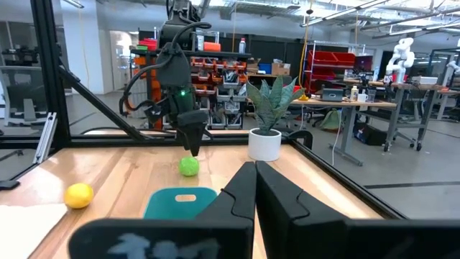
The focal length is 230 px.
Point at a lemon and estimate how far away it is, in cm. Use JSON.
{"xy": [79, 193], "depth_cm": 39.7}
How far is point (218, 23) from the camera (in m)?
4.398
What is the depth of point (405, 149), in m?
3.407
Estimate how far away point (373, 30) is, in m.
4.605
